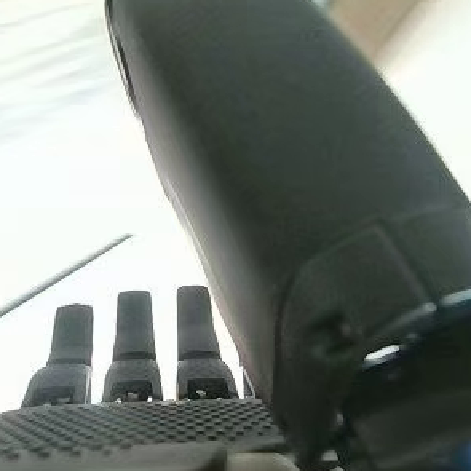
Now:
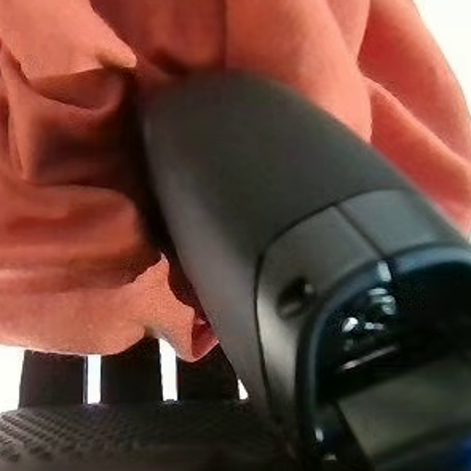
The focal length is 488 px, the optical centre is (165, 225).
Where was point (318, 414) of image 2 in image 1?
on the gripper
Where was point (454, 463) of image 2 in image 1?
on the gripper
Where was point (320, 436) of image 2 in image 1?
on the gripper
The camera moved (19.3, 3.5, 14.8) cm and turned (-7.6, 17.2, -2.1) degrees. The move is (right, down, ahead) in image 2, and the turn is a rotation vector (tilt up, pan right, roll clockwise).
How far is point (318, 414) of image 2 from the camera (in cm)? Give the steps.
Match in image 1: it moves with the camera, so can't triangulate
Depth ≈ 5.3 cm
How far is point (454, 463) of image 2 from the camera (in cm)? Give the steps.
Match in image 1: it moves with the camera, so can't triangulate
Depth ≈ 4.8 cm
